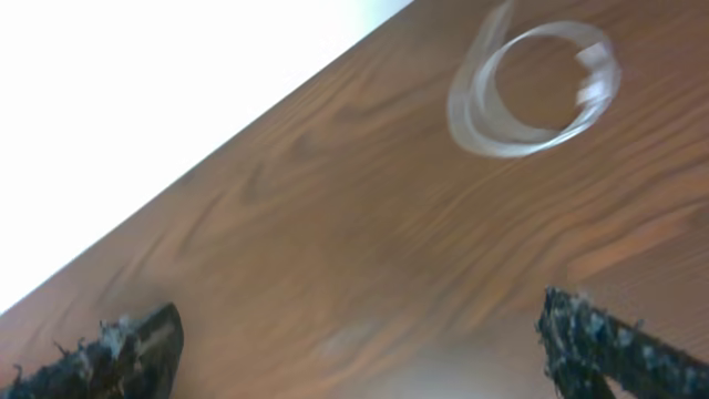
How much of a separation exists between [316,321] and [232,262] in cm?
14.5

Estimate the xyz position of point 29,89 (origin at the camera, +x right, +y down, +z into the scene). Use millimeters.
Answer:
(-295, -100, 327)

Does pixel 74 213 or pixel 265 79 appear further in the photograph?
pixel 74 213

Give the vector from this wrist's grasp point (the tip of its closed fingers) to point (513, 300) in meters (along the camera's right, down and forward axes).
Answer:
(0.155, 0.063, 0.246)

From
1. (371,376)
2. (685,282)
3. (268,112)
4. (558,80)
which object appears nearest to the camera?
(685,282)

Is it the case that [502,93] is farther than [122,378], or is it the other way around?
[502,93]

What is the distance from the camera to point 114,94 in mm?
370

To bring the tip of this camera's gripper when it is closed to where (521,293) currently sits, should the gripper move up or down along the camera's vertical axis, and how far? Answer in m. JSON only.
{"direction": "down", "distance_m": 0.055}

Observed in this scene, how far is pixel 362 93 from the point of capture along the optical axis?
1.429 ft

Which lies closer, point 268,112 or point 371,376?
point 371,376

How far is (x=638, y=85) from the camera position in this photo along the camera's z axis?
324 mm

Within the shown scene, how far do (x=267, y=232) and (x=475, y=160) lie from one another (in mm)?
266

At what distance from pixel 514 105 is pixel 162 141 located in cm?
41.9

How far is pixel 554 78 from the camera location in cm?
35.2

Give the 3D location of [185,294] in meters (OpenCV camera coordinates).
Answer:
(-0.233, 0.136, 0.504)

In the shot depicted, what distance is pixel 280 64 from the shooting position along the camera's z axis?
431mm

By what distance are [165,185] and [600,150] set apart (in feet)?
1.83

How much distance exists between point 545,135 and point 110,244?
2.105 ft

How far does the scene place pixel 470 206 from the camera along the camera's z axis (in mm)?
368

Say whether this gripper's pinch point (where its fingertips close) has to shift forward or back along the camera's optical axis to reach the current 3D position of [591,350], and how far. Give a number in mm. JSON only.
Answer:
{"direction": "back", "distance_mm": 25}

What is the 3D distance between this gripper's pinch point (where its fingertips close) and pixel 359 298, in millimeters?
317

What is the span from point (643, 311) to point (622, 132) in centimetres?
15.8

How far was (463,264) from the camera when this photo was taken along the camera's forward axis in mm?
363

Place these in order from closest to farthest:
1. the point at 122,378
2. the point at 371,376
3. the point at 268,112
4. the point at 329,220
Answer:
the point at 122,378
the point at 371,376
the point at 329,220
the point at 268,112

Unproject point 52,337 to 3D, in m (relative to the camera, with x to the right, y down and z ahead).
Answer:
(-0.511, 0.239, 0.609)

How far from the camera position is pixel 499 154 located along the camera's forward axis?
0.36 meters

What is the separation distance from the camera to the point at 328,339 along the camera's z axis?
0.41 metres
